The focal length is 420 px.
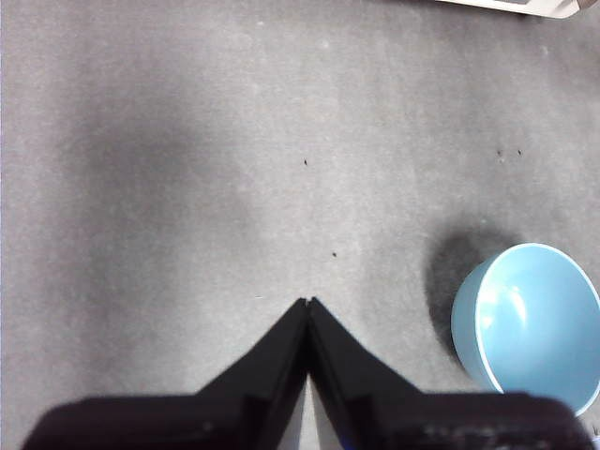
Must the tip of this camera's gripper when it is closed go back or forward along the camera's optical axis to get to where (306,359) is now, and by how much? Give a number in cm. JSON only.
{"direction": "back", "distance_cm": 2.0}

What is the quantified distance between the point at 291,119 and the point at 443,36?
0.185m

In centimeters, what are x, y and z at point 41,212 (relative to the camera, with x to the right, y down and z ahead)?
(-15.6, -0.8, 25.3)

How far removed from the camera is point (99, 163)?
10.62 inches

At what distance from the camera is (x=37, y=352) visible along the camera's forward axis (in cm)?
23.6

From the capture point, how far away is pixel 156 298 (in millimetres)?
264

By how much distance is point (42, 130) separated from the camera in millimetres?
263

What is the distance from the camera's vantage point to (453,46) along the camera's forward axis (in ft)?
1.312

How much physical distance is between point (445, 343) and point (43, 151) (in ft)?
1.009

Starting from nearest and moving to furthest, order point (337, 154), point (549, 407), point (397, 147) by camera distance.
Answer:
point (549, 407) < point (337, 154) < point (397, 147)

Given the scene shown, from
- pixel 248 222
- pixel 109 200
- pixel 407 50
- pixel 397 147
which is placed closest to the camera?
pixel 109 200

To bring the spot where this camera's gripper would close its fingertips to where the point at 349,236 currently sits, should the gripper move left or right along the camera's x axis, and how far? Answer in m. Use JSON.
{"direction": "right", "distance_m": 0.032}

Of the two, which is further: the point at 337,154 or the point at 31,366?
the point at 337,154

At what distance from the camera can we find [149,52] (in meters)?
0.297

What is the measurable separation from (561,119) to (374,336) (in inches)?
11.95

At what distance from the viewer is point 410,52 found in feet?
1.247

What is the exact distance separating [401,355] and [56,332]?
22.5cm

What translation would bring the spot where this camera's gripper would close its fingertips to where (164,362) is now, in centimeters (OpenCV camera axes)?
(-8.6, 5.5, 12.5)

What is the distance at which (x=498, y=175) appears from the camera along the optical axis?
0.385 meters

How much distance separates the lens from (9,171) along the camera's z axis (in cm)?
25.1

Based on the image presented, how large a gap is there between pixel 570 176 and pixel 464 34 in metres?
0.172

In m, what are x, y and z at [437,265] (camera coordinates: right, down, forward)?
(0.104, 0.032, 0.342)

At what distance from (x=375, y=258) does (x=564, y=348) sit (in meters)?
0.163

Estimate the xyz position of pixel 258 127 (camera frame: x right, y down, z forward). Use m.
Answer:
(-0.036, -0.072, 0.313)

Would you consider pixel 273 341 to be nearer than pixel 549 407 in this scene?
No

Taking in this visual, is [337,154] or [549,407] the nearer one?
[549,407]

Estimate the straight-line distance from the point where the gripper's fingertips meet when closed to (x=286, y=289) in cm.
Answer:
16.2
